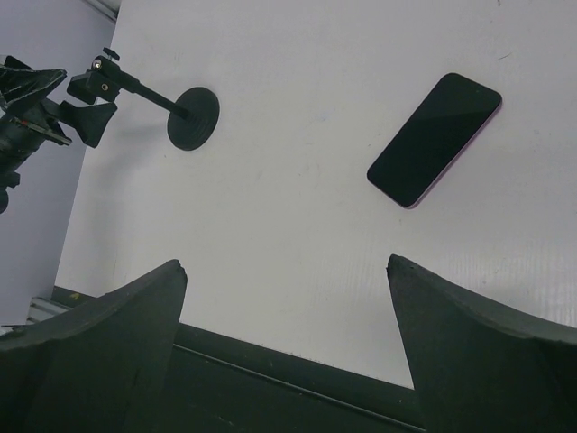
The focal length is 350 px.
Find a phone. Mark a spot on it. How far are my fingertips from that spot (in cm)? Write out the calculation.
Where the fingertips would meet: pixel (286, 263), depth ≈ 14.9 cm
Phone: pixel (460, 105), depth ≈ 36.5 cm
Forward = object depth - fingertip depth = 36.5 - 14.9 = 21.6 cm
Right of the fingertips ≈ 18.0 cm
Down from the fingertips ≈ -13.8 cm
Straight-line distance = √(forward² + right² + down²) = √(21.6² + 18.0² + (-13.8)²) = 31.3 cm
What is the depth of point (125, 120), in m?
0.725
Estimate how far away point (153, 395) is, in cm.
11.3
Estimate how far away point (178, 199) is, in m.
0.585
